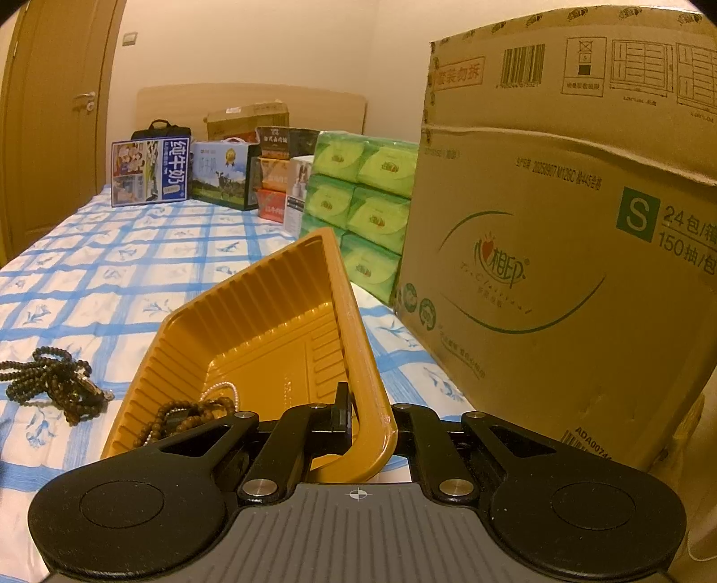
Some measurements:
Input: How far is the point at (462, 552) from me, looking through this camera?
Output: 40 mm
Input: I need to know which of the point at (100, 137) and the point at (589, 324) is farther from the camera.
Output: the point at (100, 137)
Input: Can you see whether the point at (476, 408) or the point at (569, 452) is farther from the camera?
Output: the point at (476, 408)
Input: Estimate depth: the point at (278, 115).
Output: 1411 mm
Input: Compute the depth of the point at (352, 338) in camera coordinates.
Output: 141 mm
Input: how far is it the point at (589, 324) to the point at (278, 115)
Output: 1644 mm
